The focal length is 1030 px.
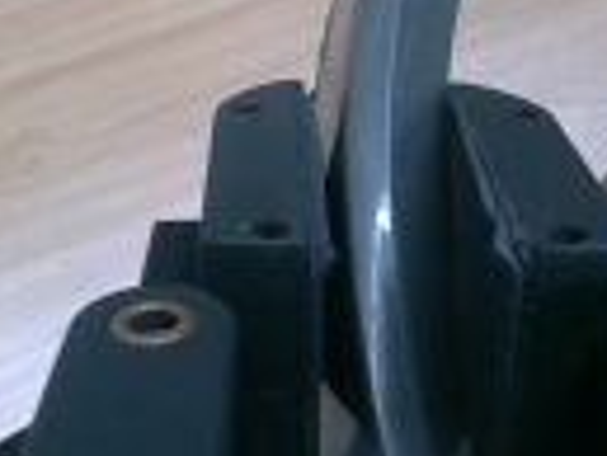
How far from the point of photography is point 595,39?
1.666ft

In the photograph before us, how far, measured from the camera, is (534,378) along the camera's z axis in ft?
0.270

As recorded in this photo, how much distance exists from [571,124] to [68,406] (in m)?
0.446

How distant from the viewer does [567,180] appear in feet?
0.294

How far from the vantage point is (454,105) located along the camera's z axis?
104 millimetres

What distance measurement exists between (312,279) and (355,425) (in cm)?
1.6

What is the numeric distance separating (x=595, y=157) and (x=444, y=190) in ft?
1.320

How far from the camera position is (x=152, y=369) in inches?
2.84

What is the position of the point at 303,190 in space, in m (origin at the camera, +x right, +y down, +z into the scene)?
(0.000, -0.003, 0.092)

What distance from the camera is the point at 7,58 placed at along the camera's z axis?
442mm

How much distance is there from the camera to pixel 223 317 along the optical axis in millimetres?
77

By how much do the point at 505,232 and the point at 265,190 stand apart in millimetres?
22

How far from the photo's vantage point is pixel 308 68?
469mm

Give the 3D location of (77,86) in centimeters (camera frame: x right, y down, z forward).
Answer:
(-9.8, -6.1, 44.3)

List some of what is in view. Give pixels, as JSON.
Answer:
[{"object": "ring", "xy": [425, 110]}]
